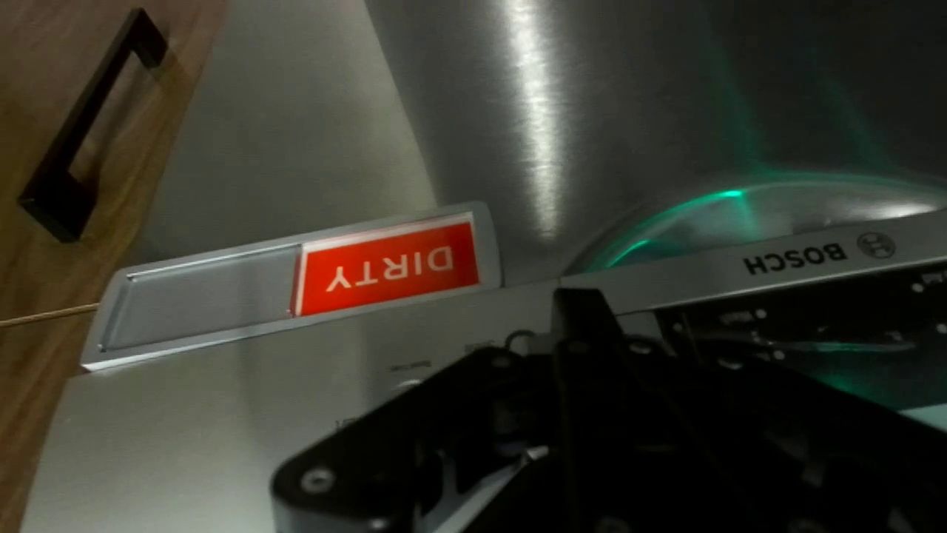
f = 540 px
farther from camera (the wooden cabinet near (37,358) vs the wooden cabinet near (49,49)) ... wooden cabinet near (49,49)
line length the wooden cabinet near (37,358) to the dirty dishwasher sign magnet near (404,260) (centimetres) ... 19
